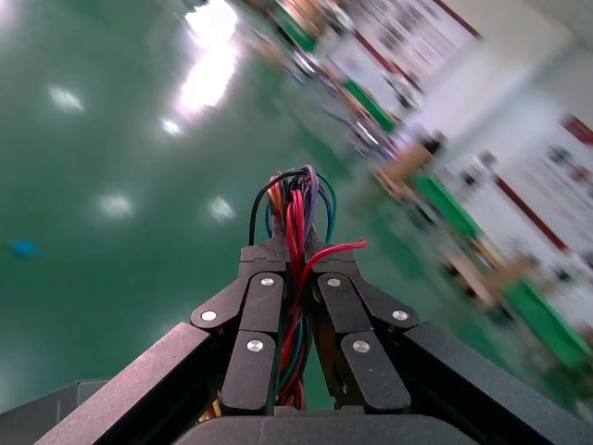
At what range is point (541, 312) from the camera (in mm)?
3375

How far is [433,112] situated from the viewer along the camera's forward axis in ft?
13.57

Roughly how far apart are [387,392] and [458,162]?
14.125 ft

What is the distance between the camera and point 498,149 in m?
3.95

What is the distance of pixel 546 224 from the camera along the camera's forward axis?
385.5 centimetres

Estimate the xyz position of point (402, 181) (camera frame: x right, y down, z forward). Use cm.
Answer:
(94.6, -37.0, 371.9)

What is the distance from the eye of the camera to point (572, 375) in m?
3.36

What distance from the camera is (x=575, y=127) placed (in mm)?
3739

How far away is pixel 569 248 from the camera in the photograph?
3801 mm

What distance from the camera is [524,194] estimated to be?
153.38 inches

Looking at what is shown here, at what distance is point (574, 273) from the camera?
377.1 centimetres

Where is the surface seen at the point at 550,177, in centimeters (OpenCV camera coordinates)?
(229.2, -40.6, 381.8)

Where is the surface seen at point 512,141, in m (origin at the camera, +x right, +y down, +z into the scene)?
(2.004, -0.754, 3.906)
